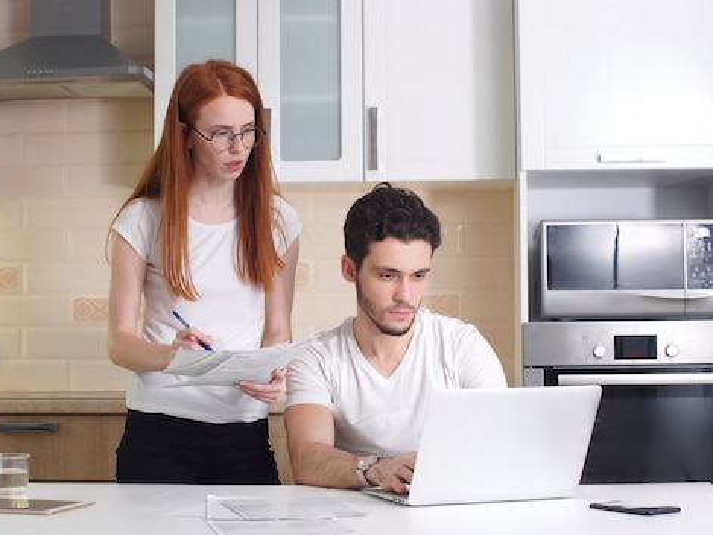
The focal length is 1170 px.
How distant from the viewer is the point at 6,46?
12.8 feet

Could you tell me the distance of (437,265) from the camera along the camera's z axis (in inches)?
149

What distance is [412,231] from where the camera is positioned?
88.9 inches

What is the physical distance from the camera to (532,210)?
3.74 m

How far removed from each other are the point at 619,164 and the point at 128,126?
159 centimetres

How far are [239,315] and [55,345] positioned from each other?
160 cm

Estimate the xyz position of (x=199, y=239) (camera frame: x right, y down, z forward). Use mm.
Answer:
(-324, -58, 2413)

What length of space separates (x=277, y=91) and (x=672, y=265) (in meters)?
1.26

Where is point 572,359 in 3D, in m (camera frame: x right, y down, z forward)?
(0.60, 0.26, 3.23)

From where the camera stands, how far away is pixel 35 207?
386 centimetres

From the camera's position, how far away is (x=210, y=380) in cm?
212

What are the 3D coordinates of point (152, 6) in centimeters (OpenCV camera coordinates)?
(-67, -86, 384)

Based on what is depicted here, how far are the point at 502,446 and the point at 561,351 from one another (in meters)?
1.43

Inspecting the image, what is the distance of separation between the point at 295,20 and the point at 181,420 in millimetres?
1578

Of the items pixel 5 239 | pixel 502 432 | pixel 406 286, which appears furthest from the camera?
pixel 5 239

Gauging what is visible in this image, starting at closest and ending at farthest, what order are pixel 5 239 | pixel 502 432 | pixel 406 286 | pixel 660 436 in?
pixel 502 432
pixel 406 286
pixel 660 436
pixel 5 239

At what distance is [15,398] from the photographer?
3378mm

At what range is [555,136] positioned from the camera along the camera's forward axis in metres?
3.34

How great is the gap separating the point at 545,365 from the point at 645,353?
0.28 m

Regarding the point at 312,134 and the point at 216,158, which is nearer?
the point at 216,158

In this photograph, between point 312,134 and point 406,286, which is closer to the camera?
point 406,286

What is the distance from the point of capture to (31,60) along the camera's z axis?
3.55 metres

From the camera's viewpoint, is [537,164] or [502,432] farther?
[537,164]
